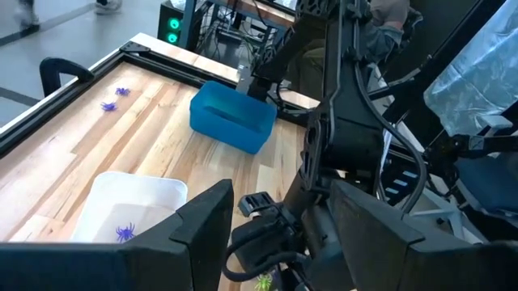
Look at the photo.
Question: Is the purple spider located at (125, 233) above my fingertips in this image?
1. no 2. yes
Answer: 1. no

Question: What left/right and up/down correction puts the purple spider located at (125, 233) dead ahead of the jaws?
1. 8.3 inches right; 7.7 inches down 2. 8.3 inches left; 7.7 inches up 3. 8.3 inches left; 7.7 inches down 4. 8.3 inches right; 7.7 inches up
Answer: 3. 8.3 inches left; 7.7 inches down

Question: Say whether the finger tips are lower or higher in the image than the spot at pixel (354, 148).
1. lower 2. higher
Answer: 1. lower

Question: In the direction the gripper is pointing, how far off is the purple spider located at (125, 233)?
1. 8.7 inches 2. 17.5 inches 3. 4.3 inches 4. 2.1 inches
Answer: 1. 8.7 inches

